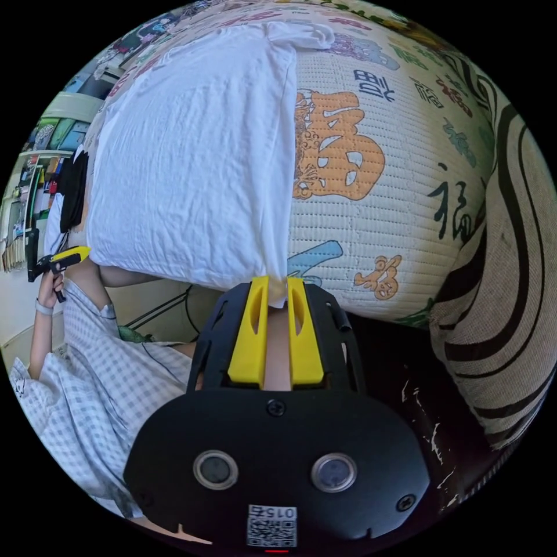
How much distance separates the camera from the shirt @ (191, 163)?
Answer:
From the viewpoint of this photo, the shirt @ (191, 163) is 149 mm away.
